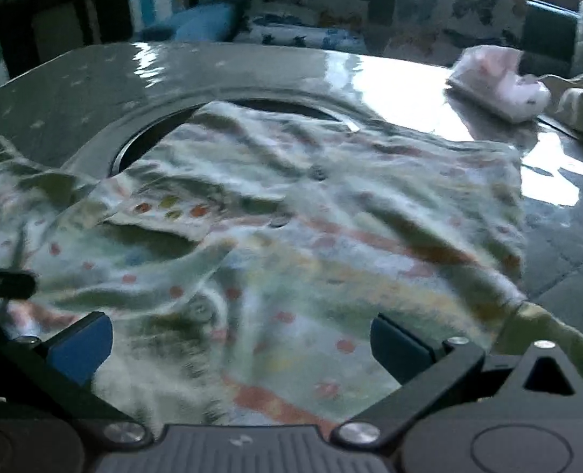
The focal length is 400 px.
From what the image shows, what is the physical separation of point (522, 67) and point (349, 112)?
158.5 centimetres

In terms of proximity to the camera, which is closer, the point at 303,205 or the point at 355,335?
the point at 355,335

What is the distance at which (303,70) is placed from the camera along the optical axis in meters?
0.514

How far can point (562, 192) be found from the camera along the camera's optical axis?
30.0 centimetres

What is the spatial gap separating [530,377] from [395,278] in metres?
0.151

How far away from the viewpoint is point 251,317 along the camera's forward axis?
0.202 meters

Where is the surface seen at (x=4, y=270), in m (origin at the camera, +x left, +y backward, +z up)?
(0.165, -0.189, -0.022)

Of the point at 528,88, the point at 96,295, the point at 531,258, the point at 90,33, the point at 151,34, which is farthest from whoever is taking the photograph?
the point at 90,33

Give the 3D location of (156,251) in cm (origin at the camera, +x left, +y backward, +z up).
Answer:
(8.4, -24.3, -1.0)

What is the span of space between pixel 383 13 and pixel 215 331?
1.824m

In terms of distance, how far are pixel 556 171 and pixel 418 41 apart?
4.843 ft

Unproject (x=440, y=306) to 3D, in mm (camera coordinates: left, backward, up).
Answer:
(-82, -207, -38)

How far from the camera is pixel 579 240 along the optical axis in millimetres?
254

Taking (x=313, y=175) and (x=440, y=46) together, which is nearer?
(x=313, y=175)

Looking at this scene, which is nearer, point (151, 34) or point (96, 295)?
point (96, 295)

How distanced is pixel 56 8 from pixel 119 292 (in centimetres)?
305.4

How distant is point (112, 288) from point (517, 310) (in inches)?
8.96

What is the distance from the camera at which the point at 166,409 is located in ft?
0.514

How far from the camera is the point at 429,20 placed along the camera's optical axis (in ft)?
4.902

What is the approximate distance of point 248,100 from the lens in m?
0.441

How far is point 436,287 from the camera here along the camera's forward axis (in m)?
0.218

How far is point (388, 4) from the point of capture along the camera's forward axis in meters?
1.569

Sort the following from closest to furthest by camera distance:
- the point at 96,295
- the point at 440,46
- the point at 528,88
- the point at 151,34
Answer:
the point at 96,295 < the point at 528,88 < the point at 151,34 < the point at 440,46
